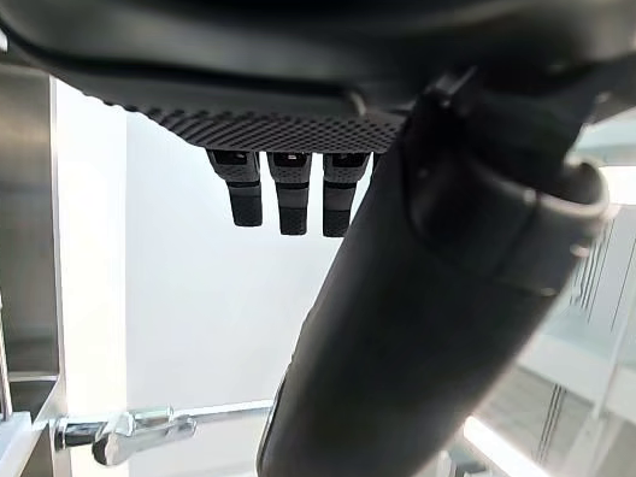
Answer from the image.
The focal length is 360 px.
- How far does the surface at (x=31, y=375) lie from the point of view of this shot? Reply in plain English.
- Roughly 41 cm.
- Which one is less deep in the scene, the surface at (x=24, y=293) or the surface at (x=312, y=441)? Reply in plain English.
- the surface at (x=312, y=441)
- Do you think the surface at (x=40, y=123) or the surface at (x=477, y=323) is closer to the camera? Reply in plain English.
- I'd say the surface at (x=477, y=323).
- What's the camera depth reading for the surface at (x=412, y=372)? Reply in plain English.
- It's 6 cm away.
